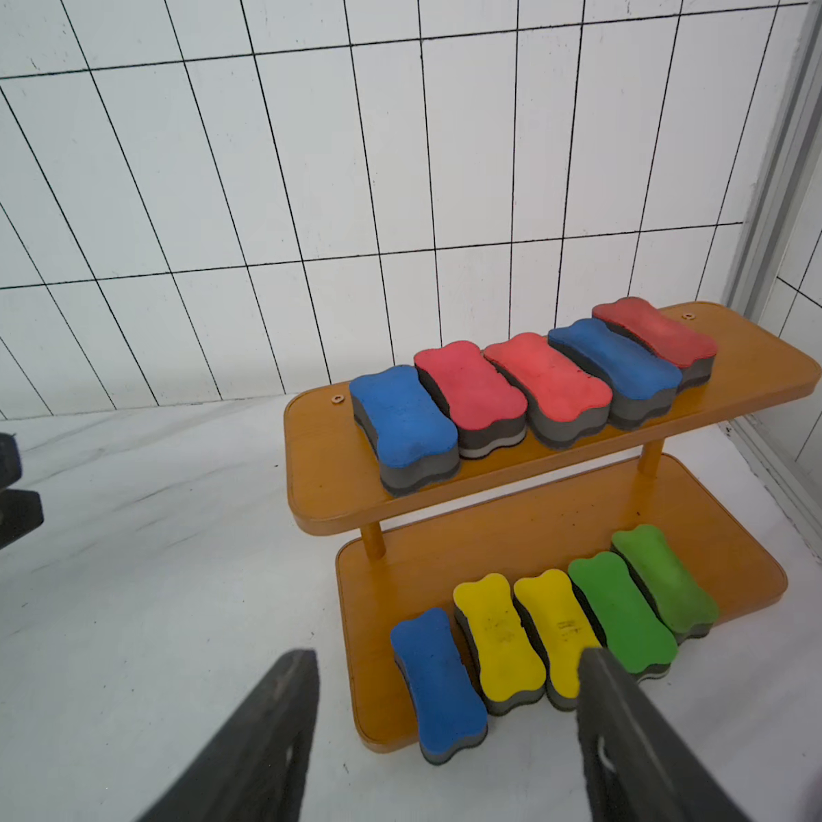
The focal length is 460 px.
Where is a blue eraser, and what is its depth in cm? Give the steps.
Position in the image: (447, 703)
Endpoints: (411, 696), (467, 673)
Size in pixels = √((467 − 411)² + (696 − 673)²) = 61 px
Physical size ≈ 3.3 cm
Distance = focal length × physical size / size in pixels = 460 × 3.3 / 61 = 24.9 cm
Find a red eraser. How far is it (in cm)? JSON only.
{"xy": [484, 401], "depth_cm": 22.8}
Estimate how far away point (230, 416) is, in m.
0.521
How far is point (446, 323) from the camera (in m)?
0.519
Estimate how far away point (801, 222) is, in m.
0.437
